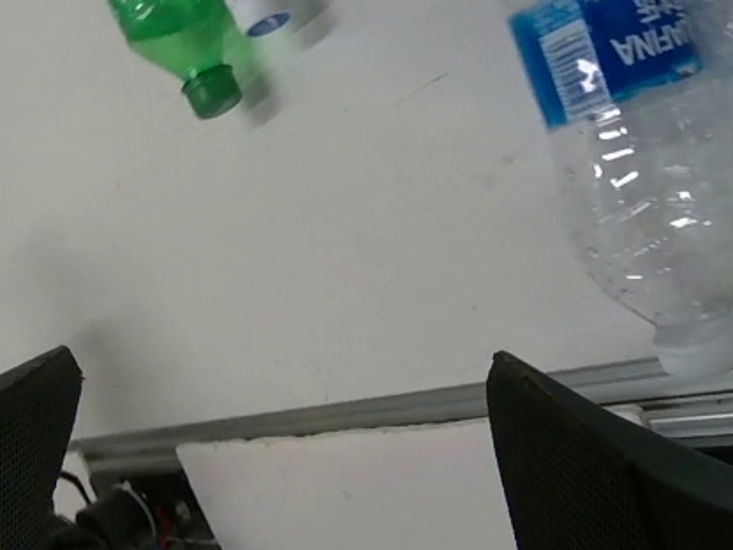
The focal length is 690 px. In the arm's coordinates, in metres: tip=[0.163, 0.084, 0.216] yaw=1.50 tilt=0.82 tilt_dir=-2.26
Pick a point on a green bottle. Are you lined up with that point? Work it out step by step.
Green bottle: pixel (171, 13)
Going straight down, the gripper lands at: (621, 158)
Error right in the image: about -0.239 m
Error up in the image: about 0.046 m
Image right, in the arm's axes = (cos(yaw), sin(yaw)) = (cos(1.50), sin(1.50)) = (0.071, 0.997)
Image up, in the arm's axes = (-sin(yaw), cos(yaw)) = (-0.997, 0.071)
Move = error right * image right + error up * image up = -0.239 * (0.071, 0.997) + 0.046 * (-0.997, 0.071) = (-0.063, -0.235) m
Target = tip + move = (0.163, 0.084) + (-0.063, -0.235) = (0.100, -0.151) m
Length of the move = sqrt((-0.063)^2 + (-0.235)^2) = 0.243 m
Lined up (within 0.02 m)? 0.243 >= 0.02, so no
